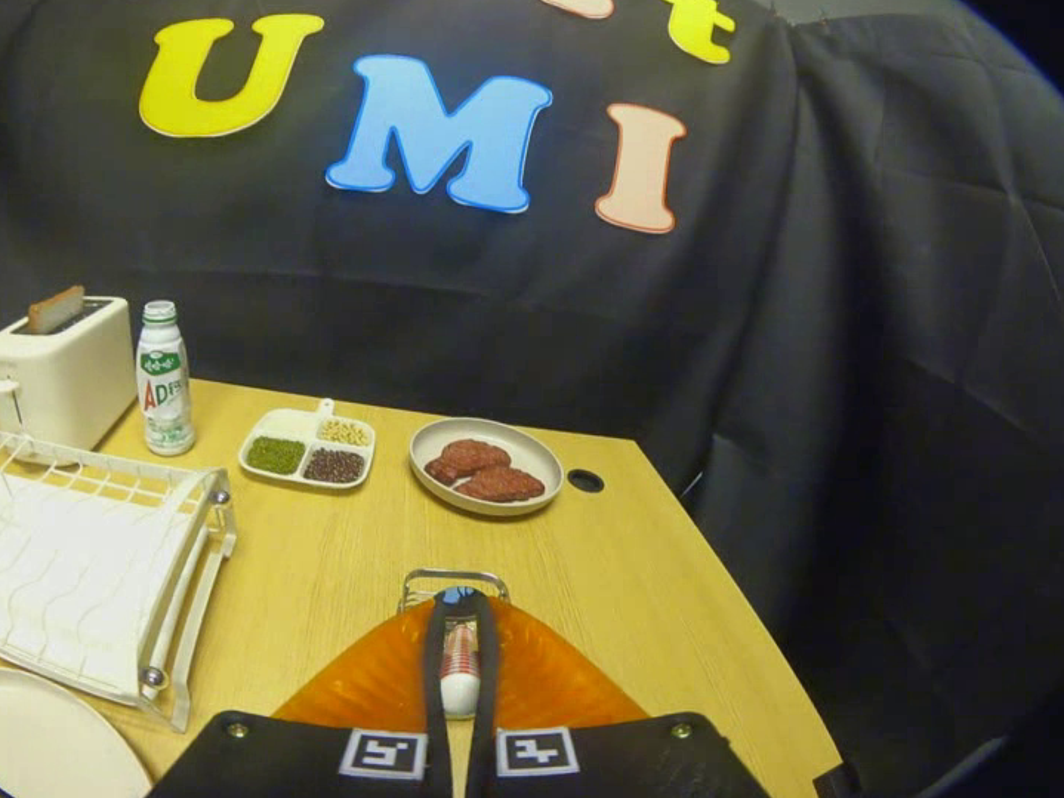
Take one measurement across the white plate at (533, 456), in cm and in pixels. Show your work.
Real size ≈ 19.3 cm
Opposite edges: (410, 444), (560, 490)
Apparent size = sqrt((560 - 410)^2 + (490 - 444)^2) = 157 px
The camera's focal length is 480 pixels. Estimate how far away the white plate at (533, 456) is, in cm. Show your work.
Depth = focal length * real size / apparent size = 480 * 19.3 / 157 = 59.0 cm
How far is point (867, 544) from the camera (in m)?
0.609
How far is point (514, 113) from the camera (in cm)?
65.6
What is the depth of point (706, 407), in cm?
92.1
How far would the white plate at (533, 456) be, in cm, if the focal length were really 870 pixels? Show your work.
Depth = focal length * real size / apparent size = 870 * 19.3 / 157 = 106.9 cm
